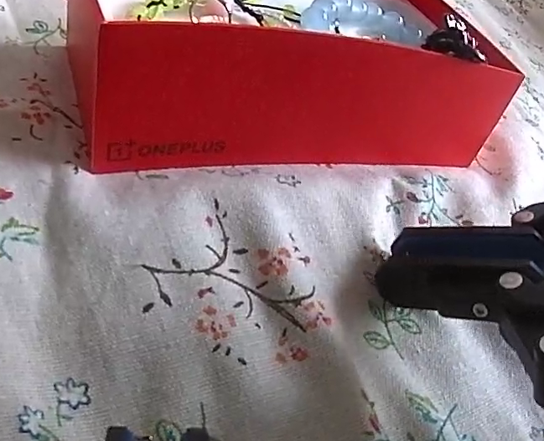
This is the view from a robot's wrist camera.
Q: Please determine how far apart the spot at pixel <323, 55> and the red box located at <292, 99> are. In inches, please.
A: 0.7 in.
Q: Quick one: the spot at pixel <364, 352> nearer the lens than the red box located at <292, 99>?
A: Yes.
Q: Give the 3D distance separating the spot at pixel <288, 367> and the spot at pixel <115, 337>. In inches, please.
A: 1.9 in.
